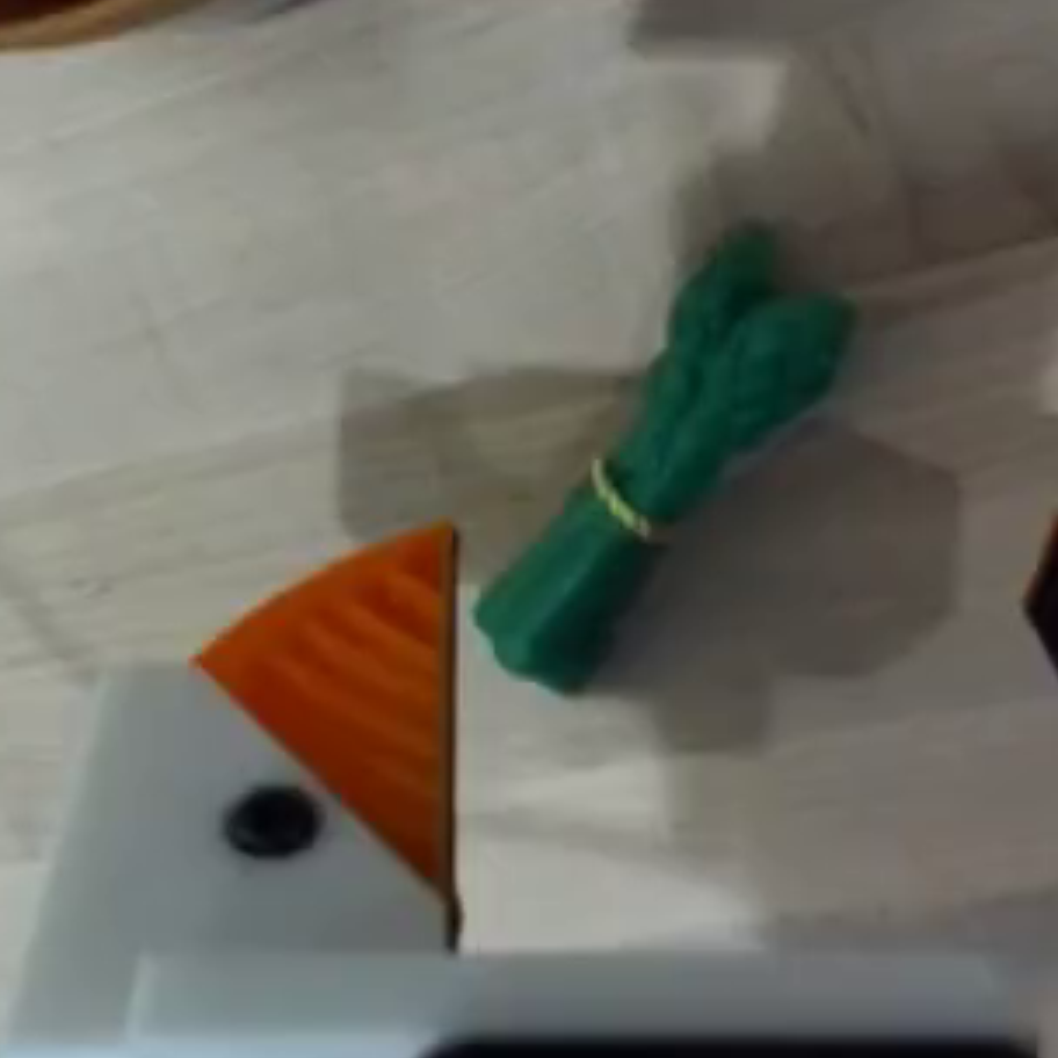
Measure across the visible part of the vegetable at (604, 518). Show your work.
Actual size ≈ 9.1 cm
Edge pixels: (492, 654), (795, 289)
Size in the image = √((795 - 492)² + (654 - 289)²) = 474 px
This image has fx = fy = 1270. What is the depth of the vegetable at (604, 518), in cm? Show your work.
Depth = focal length × actual size / size in the image = 1270 × 9.1 / 474 = 24.4 cm
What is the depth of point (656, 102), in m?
0.241
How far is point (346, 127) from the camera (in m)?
0.253
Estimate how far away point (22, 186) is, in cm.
26.9
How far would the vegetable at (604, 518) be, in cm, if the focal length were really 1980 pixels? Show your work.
Depth = focal length × actual size / size in the image = 1980 × 9.1 / 474 = 38.0 cm
